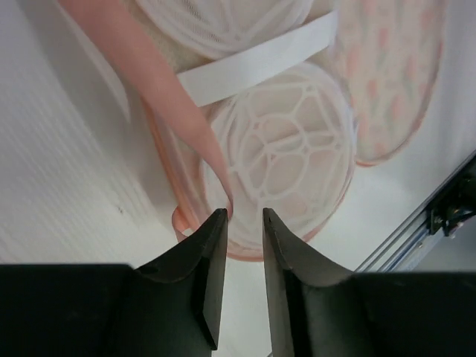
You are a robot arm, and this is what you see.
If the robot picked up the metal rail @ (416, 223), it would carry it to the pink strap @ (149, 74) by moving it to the left in the frame.
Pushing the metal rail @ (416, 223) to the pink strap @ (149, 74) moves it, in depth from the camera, closer
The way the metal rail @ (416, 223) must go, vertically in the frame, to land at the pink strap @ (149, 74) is up.
